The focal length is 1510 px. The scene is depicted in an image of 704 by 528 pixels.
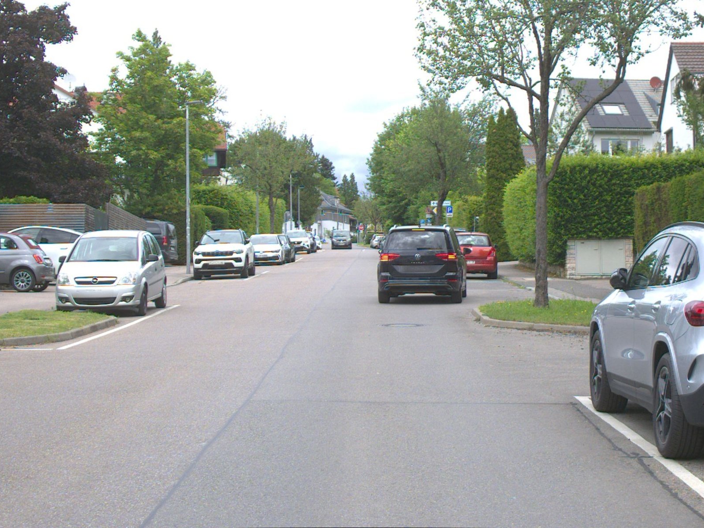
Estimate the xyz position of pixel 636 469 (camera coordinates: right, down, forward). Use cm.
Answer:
(187, 134, 994)

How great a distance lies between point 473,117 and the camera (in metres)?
79.5

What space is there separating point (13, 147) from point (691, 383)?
183 ft

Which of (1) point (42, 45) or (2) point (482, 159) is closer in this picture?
(1) point (42, 45)

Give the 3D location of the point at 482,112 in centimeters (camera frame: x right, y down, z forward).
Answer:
(691, -793, 7953)

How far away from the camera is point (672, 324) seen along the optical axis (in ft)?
33.6

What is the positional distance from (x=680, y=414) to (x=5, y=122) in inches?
2199

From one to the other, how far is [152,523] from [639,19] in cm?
1801

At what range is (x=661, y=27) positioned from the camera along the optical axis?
23274 millimetres

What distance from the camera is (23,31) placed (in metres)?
64.1

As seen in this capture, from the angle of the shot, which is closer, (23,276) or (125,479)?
(125,479)

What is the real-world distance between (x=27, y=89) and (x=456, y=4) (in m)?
41.1

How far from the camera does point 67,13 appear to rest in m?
65.5

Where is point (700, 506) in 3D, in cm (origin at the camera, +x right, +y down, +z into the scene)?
(202, 139, 872)

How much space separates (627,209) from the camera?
152 ft

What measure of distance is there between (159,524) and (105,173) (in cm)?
5992

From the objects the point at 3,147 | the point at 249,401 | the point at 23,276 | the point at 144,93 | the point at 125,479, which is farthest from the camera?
the point at 144,93

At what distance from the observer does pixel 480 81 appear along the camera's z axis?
25.7 m

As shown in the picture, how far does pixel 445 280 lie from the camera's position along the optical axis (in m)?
30.6

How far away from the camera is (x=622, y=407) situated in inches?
498

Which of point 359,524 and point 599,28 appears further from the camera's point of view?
point 599,28

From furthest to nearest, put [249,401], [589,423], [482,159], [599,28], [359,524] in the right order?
[482,159] > [599,28] > [249,401] > [589,423] > [359,524]

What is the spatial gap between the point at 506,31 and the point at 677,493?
16595mm
